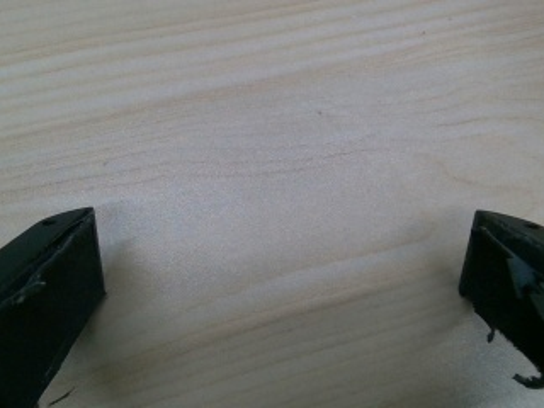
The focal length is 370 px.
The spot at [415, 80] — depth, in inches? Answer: Somewhere near 5 inches.
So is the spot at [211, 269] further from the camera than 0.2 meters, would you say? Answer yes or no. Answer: No.
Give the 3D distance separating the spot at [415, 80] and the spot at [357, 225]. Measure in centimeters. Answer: My estimate is 5 centimeters.
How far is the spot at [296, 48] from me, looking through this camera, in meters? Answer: Maybe 0.12 meters.
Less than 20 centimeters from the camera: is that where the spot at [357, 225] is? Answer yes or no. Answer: Yes.
